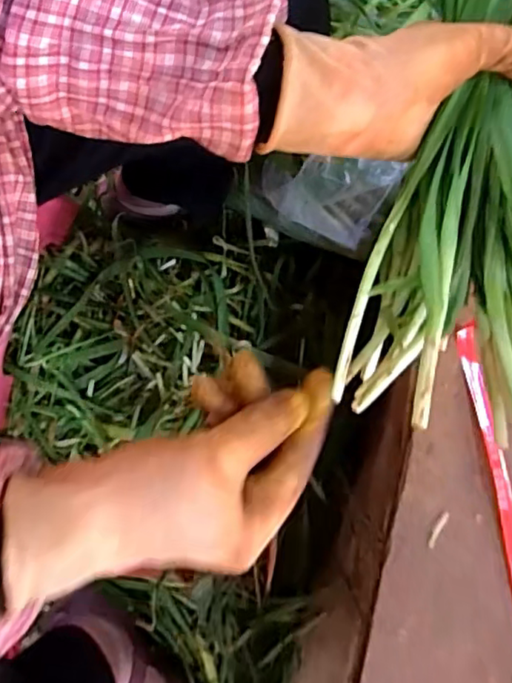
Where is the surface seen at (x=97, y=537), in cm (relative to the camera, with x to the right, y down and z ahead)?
(-8.1, 8.5, 30.8)

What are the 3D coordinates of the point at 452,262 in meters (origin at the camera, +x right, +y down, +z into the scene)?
(0.103, -0.051, 0.315)

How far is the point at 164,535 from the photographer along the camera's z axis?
0.316 metres

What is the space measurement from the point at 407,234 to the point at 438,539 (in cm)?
20.9

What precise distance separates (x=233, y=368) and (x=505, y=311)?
0.155 m

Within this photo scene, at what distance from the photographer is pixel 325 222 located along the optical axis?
0.543m

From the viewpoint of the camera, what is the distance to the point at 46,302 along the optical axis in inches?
24.15

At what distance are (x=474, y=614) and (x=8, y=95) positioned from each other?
1.431 feet

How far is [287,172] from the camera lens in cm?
52.8

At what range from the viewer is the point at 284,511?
0.335 metres

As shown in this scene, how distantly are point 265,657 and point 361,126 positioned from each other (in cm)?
63.7

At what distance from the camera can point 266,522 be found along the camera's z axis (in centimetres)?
33.0

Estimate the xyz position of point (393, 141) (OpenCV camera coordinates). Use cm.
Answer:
(7.5, -11.5, 29.8)

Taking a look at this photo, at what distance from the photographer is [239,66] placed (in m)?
0.245

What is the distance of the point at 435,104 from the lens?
0.288 m

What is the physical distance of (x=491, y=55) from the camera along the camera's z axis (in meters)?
0.278

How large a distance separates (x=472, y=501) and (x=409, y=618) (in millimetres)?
84

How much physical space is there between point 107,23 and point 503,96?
22.0 centimetres
